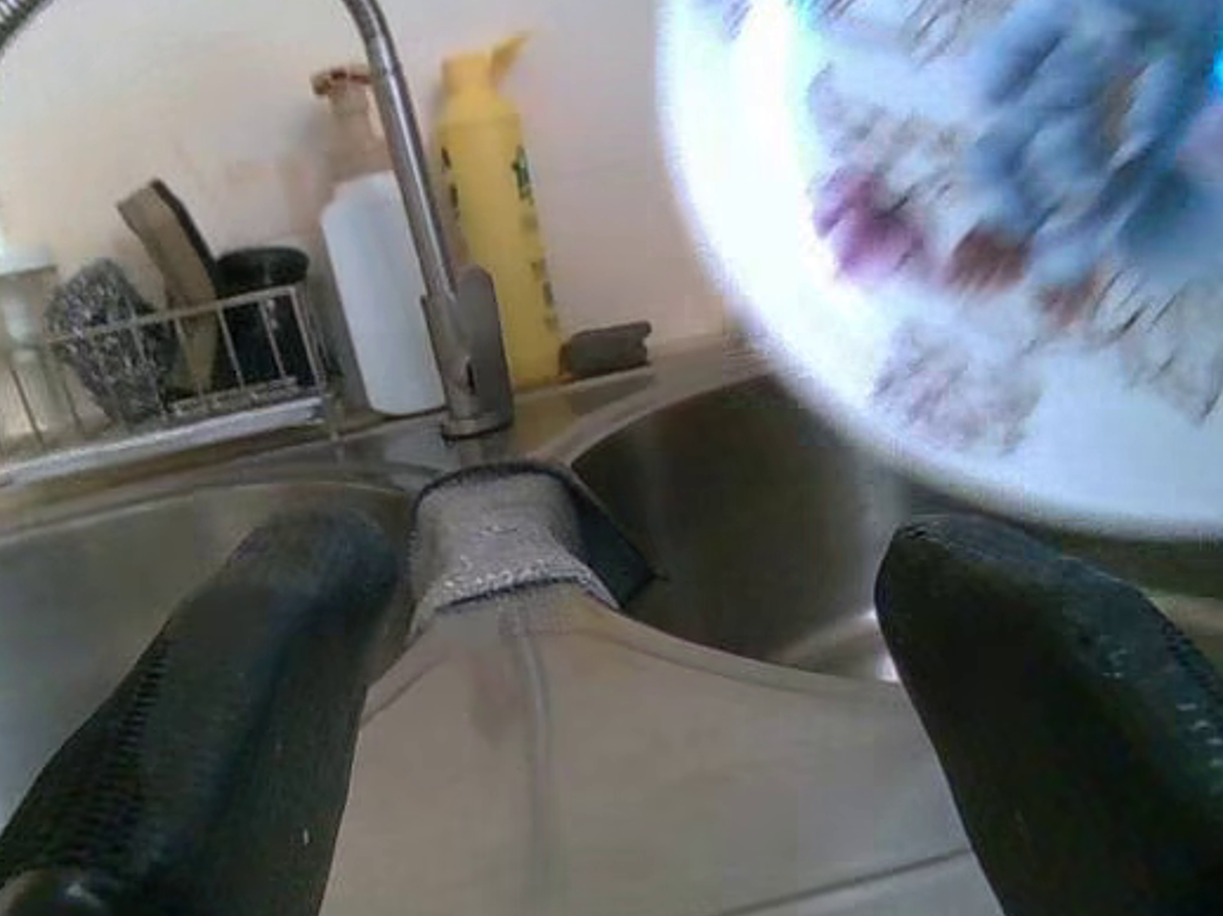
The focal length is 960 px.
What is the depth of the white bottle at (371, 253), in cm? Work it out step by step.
Physical size ≈ 19.0 cm
Edges: (327, 74), (411, 411)
Size in pixels = √((411 − 327)² + (411 − 74)²) = 347 px
Distance = focal length × physical size ÷ size in pixels = 960 × 19.0 ÷ 347 = 52.6 cm
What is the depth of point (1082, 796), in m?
0.068
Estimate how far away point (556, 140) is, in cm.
58.1
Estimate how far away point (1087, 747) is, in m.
0.067
